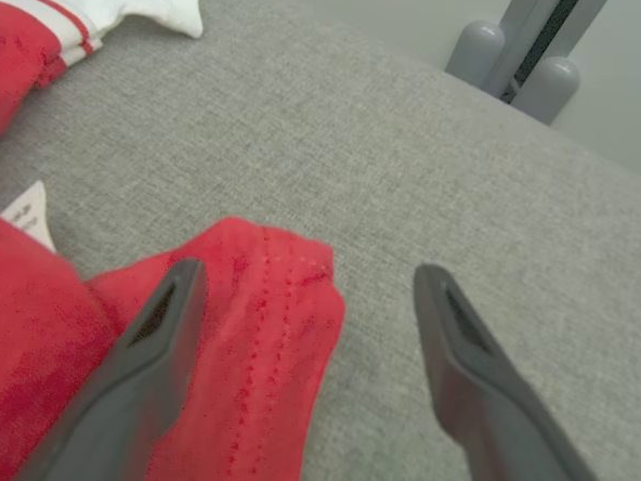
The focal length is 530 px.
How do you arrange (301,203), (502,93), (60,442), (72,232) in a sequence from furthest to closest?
(502,93) > (301,203) > (72,232) > (60,442)

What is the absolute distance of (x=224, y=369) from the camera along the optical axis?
10.5cm

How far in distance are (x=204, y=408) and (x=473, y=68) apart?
44.9cm

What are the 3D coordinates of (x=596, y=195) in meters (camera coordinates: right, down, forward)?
(0.099, -0.016, 0.192)

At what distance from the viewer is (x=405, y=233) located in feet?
0.502

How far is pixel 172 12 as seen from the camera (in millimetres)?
179

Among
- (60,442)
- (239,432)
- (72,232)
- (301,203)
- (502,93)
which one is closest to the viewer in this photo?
(60,442)

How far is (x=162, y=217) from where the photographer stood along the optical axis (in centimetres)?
13.7

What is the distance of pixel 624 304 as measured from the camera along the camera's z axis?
6.22 inches

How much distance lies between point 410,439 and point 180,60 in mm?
137

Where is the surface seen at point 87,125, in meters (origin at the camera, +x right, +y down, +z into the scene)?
(-0.066, -0.033, 0.150)

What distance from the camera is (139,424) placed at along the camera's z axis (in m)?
0.074

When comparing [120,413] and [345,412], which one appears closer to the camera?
[120,413]

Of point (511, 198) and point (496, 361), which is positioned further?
point (511, 198)

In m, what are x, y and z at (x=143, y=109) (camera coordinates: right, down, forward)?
(-0.053, -0.039, 0.159)

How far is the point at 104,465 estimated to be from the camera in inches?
2.58

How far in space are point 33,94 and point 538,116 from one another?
1.431 ft

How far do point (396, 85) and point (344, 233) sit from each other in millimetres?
87

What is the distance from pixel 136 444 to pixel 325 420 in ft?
0.171

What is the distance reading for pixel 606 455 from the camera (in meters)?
0.126

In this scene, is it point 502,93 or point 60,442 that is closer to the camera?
point 60,442

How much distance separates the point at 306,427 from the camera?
0.359 ft

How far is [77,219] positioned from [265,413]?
0.069 metres
